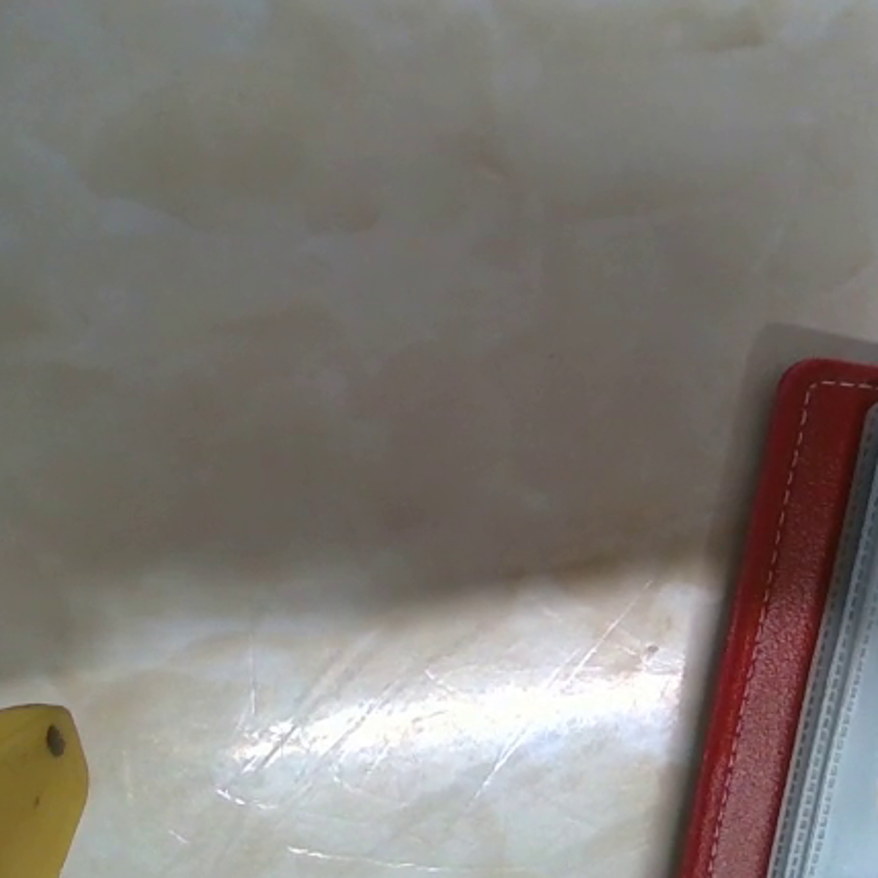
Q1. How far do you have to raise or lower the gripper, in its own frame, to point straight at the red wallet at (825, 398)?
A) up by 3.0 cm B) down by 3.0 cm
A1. A) up by 3.0 cm

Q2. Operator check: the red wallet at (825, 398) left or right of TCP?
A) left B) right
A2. B) right

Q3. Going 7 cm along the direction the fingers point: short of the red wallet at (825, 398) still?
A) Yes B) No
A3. B) No

